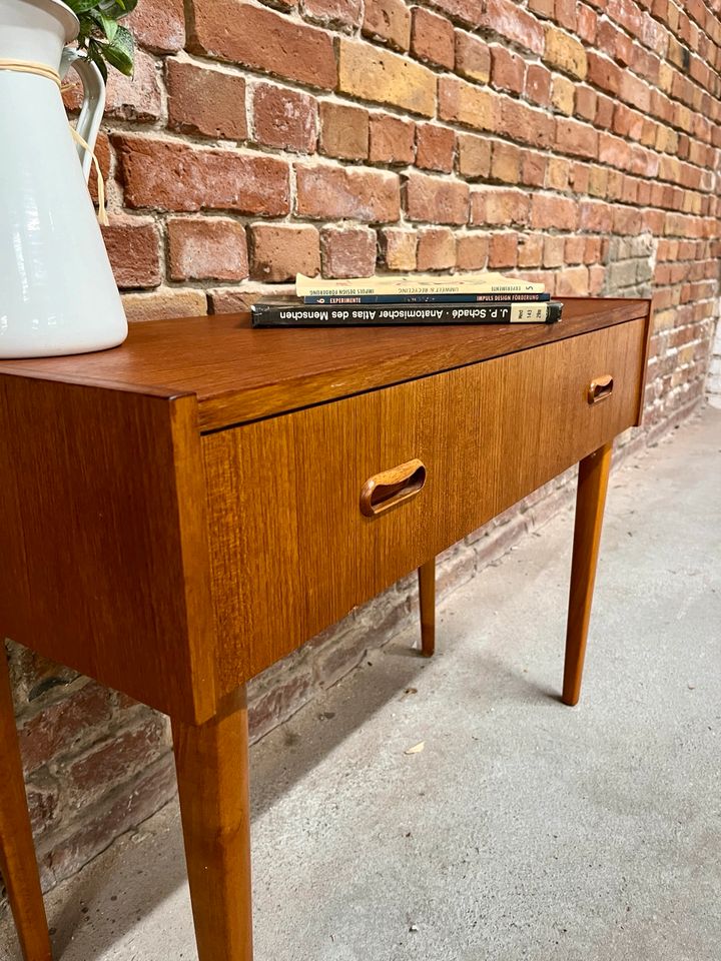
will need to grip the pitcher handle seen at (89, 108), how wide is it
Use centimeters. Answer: It's about 1.6 centimeters across.
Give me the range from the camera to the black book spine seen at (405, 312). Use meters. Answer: 0.776 meters.
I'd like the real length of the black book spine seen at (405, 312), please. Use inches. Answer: It comes to about 9.3 inches.
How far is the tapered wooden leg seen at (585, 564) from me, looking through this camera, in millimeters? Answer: The tapered wooden leg seen at (585, 564) sits about 1127 millimeters away.
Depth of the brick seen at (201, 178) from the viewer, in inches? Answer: 36.5 inches, roughly.
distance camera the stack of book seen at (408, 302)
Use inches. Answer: About 30.8 inches from the camera.
